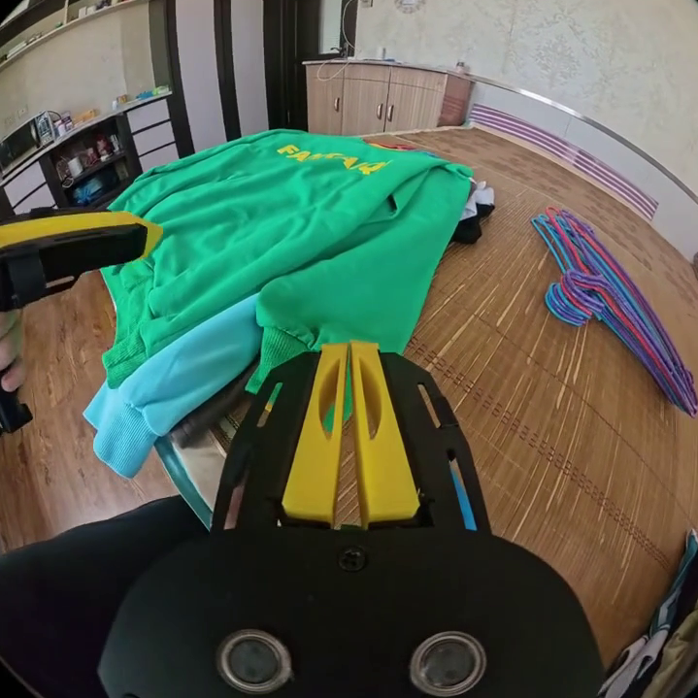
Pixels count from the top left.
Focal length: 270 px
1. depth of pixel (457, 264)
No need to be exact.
That's 44 centimeters.
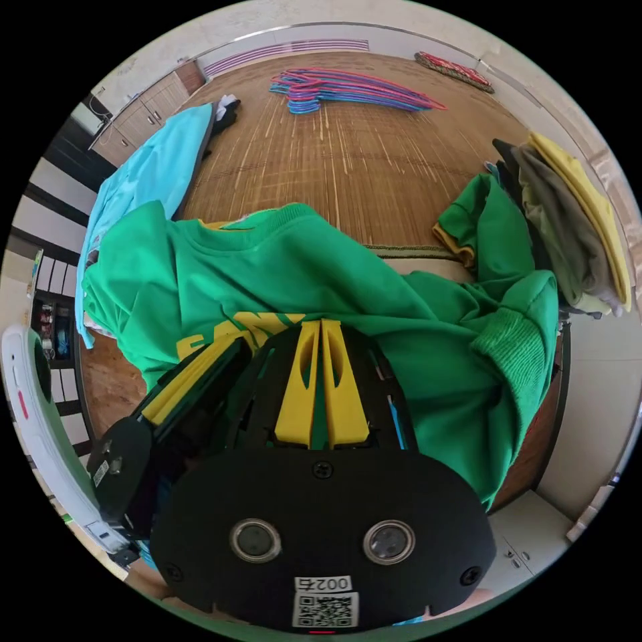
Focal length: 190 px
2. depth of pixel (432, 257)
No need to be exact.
That's 24 centimeters.
